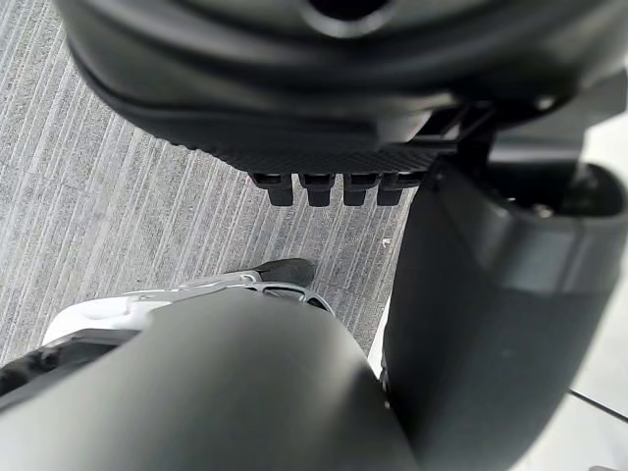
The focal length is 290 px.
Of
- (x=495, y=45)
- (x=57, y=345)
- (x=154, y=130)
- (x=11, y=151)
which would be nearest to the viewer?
(x=495, y=45)

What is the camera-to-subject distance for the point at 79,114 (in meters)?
0.588

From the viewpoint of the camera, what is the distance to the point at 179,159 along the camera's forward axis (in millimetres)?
600

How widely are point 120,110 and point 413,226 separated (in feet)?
0.201

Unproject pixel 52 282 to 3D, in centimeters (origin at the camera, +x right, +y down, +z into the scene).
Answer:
(-56.5, 6.4, 59.9)

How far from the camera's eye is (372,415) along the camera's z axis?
0.068 m

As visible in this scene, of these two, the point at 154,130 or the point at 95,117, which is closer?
the point at 154,130

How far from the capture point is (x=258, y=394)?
0.205ft

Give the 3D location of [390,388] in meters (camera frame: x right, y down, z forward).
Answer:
(0.016, 0.034, 0.073)

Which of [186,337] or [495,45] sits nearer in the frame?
[495,45]

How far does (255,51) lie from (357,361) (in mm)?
73

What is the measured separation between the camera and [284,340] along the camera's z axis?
76mm

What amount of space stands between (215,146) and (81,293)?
73.0 centimetres

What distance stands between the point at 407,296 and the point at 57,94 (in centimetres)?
83.2

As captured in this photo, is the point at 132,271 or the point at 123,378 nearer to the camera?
the point at 123,378

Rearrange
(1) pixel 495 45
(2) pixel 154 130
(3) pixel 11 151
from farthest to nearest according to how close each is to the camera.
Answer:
(3) pixel 11 151 → (2) pixel 154 130 → (1) pixel 495 45

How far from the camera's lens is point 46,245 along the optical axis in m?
0.594

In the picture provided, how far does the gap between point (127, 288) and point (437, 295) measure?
70.4 cm

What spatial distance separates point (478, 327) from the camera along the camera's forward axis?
4.8cm

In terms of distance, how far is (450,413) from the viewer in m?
0.057

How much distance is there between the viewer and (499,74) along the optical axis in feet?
0.138

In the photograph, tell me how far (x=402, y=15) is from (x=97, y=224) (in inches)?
29.01

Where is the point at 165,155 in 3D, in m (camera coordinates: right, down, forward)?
(-0.331, -0.195, 0.599)
